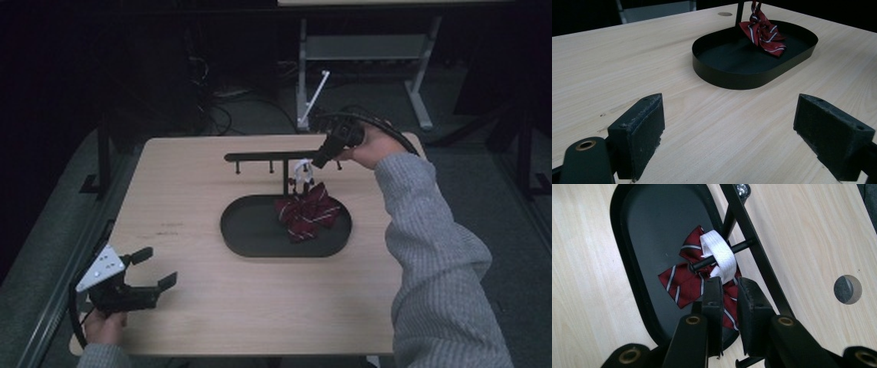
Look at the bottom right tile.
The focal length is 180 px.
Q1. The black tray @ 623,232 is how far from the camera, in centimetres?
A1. Roughly 28.3 centimetres from the viewpoint.

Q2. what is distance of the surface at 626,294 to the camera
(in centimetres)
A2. Roughly 28.0 centimetres.

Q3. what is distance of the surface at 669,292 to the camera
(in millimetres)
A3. Depth: 278 millimetres.

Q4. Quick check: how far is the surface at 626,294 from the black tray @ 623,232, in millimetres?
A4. Roughly 99 millimetres in a straight line.

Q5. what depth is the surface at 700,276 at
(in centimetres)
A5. Roughly 27.3 centimetres.

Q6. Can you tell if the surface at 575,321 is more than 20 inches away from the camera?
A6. No.

